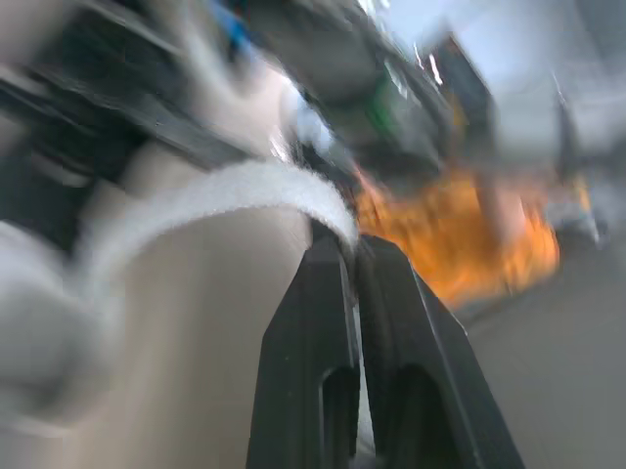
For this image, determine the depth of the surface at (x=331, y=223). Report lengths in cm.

8.2 cm.

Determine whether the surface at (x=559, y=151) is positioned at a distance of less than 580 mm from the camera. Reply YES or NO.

YES.

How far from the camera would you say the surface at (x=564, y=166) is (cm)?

25.7 cm.

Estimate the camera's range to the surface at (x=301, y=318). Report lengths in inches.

2.5 in.

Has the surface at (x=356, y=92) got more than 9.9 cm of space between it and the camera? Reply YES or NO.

YES.

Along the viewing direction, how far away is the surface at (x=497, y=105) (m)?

0.275 m.

